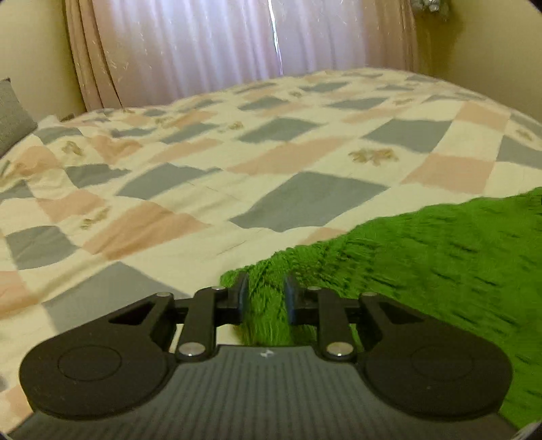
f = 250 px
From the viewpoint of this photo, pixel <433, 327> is 61 millimeters away.
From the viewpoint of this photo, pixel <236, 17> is 1299 millimeters away.
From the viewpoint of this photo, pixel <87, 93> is 1364 millimeters away.
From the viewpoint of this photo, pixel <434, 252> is 151 millimeters away.
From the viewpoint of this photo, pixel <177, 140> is 583 millimeters away.
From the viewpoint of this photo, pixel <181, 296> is 208 millimeters away.
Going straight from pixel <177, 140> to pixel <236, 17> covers 1352 millimeters.
